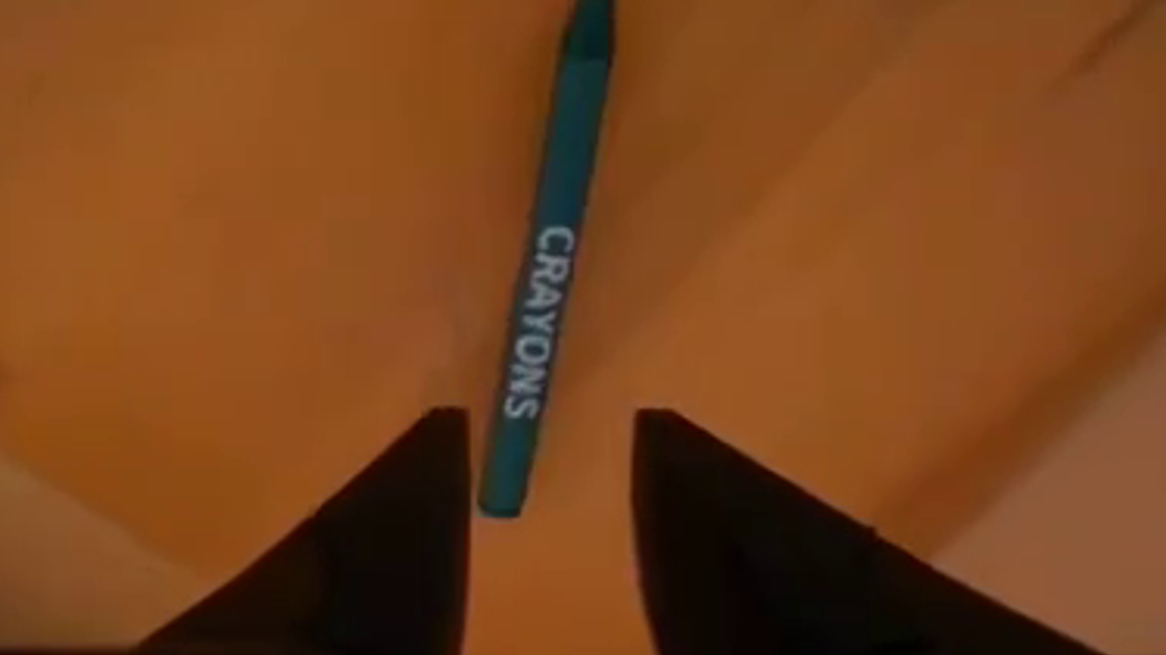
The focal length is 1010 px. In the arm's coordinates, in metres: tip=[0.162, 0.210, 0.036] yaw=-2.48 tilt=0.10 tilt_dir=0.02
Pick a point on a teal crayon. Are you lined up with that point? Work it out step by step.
Teal crayon: pixel (550, 260)
Spot straight below the gripper: (569, 328)
Offset right in the image ≈ -0.003 m
Offset up in the image ≈ 0.011 m
Image right, in the arm's axes = (cos(yaw), sin(yaw)) = (cos(-2.48), sin(-2.48)) = (-0.789, -0.614)
Image up, in the arm's axes = (-sin(yaw), cos(yaw)) = (0.614, -0.789)
Move = offset right · image right + offset up · image up = -0.003 · (-0.789, -0.614) + 0.011 · (0.614, -0.789) = (0.009, -0.007) m
Goal = tip + move = (0.162, 0.210) + (0.009, -0.007) = (0.171, 0.203) m
Length of the move = √(0.009² + (-0.007)²) = 0.011 m
Lined up (within 0.02 m)? 0.011 < 0.02, so yes
